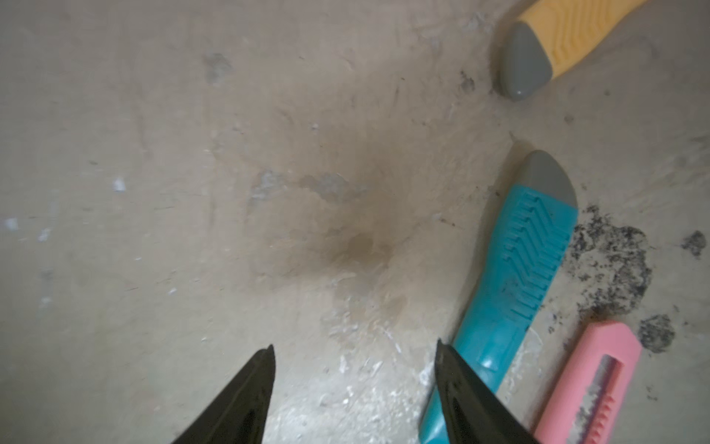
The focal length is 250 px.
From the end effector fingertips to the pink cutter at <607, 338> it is 0.13 m.
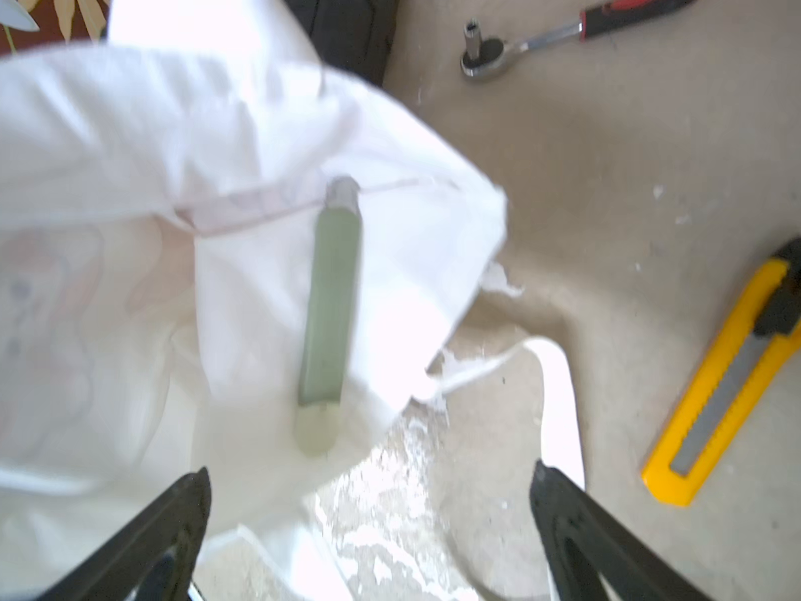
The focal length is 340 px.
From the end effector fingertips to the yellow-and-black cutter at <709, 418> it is 0.21 m.
